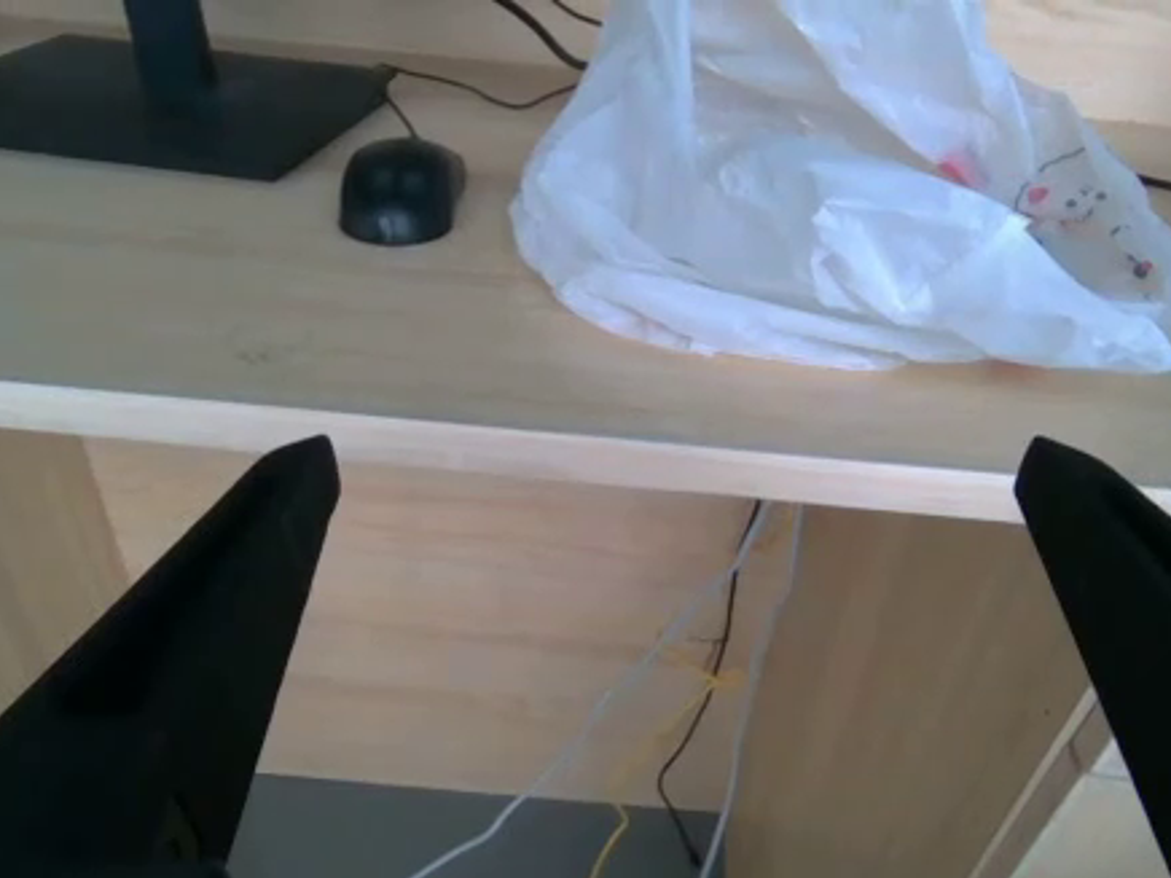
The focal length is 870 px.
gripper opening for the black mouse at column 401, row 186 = 5 cm.
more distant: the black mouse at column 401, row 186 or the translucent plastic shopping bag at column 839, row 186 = The black mouse.
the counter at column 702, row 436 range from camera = 27 cm.
